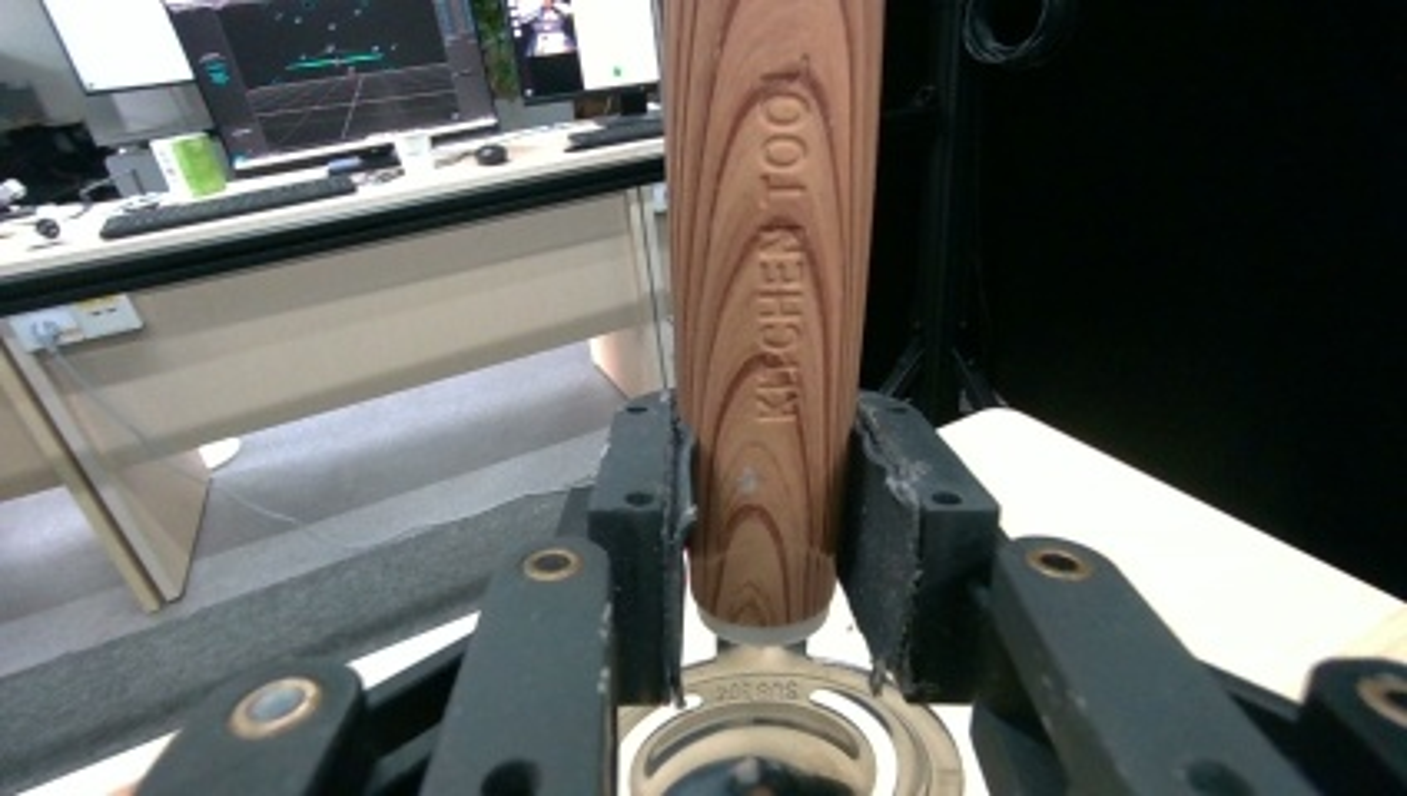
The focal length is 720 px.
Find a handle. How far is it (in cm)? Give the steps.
Pixel: (774, 300)
Opposite edges: (675, 321), (864, 321)
Apparent span = 864 - 675 = 189 px
Real span ≈ 2.4 cm
Depth = focal length · real span / apparent span = 720 · 2.4 / 189 = 9.1 cm
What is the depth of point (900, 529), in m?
0.081
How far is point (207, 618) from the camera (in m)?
1.719
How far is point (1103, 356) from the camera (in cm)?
120.2
